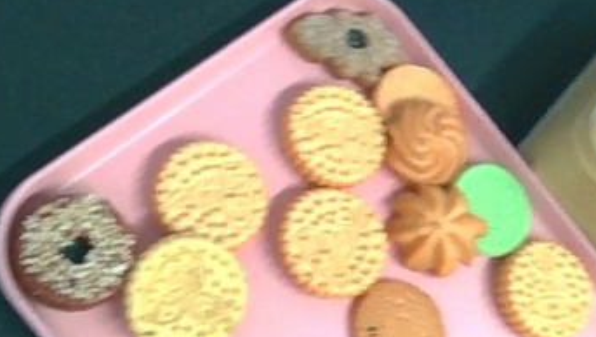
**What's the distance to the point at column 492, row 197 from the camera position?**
roughly 35.4 cm

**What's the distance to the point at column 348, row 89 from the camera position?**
roughly 34.2 cm

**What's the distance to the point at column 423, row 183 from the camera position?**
roughly 34.3 cm

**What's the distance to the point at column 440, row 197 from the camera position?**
roughly 33.8 cm

